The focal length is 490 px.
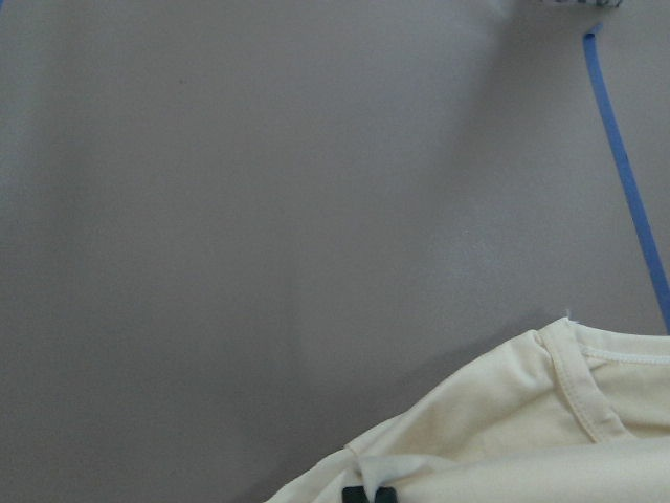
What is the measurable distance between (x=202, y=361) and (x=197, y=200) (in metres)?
0.09

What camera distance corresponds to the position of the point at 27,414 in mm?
218

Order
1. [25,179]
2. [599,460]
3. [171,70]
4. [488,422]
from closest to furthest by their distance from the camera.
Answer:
[599,460] < [488,422] < [25,179] < [171,70]

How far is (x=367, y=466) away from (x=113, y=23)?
0.985 feet

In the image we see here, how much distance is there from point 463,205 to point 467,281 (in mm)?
47

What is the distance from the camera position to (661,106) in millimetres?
334

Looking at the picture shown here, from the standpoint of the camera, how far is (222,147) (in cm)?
28.2

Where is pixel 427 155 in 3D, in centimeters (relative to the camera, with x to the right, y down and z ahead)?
(5.6, -6.0, 29.6)

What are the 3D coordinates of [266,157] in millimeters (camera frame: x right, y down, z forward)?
(-40, -56, 283)

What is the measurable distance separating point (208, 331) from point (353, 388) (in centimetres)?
7.6

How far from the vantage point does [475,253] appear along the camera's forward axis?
0.900ft

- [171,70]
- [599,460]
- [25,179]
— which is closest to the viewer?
[599,460]

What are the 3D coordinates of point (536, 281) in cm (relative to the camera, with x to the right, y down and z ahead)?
(11.2, 1.5, 27.2)

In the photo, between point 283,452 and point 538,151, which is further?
point 538,151

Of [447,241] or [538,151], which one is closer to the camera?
[447,241]

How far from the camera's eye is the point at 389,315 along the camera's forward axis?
0.25 m

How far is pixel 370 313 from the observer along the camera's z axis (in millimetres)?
254

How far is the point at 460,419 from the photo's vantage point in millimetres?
235

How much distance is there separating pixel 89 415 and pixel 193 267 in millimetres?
83

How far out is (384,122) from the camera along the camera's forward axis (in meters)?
0.30

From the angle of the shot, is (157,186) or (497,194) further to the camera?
(497,194)

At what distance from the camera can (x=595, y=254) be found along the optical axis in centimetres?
28.3

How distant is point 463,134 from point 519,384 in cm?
15.3
